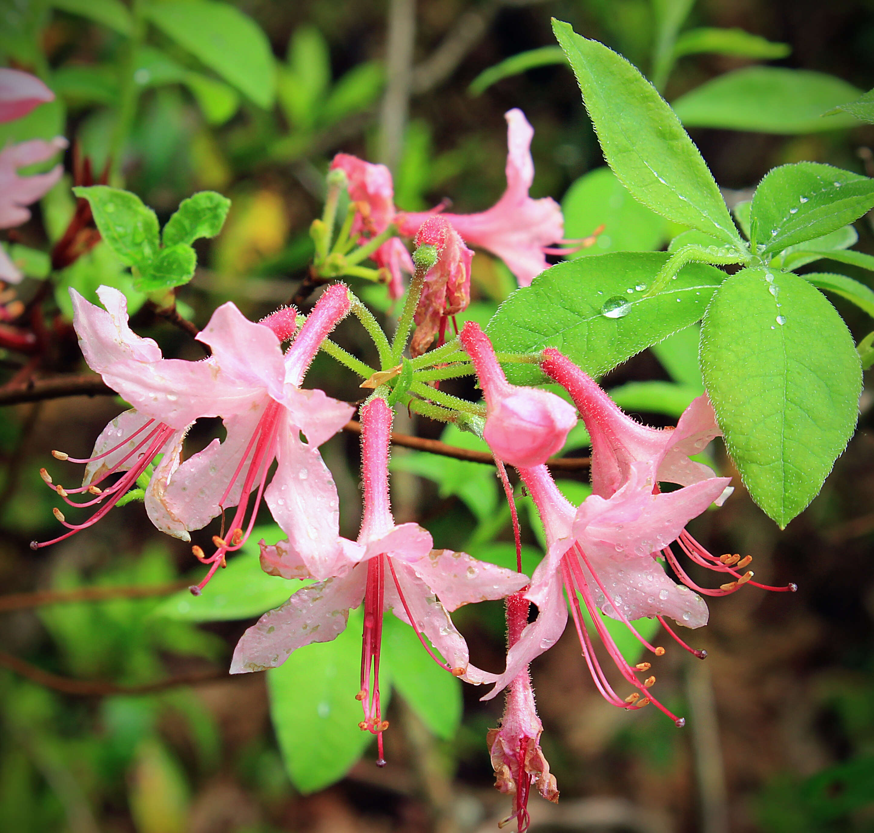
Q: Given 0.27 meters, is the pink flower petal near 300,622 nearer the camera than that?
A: Yep.
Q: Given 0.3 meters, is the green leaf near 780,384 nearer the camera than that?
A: Yep.
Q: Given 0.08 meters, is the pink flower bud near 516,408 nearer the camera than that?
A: Nope.
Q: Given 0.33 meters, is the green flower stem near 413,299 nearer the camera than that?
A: Yep.
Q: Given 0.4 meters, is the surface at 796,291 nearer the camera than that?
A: Yep.
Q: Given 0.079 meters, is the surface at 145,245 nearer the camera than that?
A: Nope.
